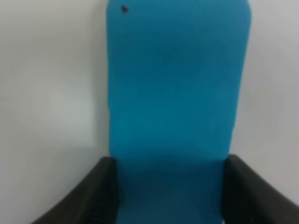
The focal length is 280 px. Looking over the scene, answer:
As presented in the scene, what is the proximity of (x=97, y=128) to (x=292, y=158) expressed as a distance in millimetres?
95

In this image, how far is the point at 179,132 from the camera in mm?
131

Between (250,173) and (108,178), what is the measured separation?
0.168ft

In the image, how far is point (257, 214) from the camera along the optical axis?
84 millimetres

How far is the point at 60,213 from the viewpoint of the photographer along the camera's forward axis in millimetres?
81

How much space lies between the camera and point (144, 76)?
0.125 m

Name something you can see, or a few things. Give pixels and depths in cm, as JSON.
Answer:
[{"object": "teal eraser", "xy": [173, 93], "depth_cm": 12.7}]

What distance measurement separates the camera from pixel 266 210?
0.264 ft

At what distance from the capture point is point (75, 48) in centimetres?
12.5

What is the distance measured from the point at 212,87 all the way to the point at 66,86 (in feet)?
0.214

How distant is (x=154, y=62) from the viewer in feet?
0.406

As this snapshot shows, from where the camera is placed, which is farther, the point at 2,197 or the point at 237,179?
the point at 2,197

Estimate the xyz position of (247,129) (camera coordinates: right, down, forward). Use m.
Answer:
(0.046, 0.008, 0.136)

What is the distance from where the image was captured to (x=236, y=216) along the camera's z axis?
0.344 feet

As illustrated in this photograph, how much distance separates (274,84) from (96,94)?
8.2 centimetres

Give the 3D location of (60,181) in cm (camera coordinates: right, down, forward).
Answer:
(-4.4, 3.3, 13.8)
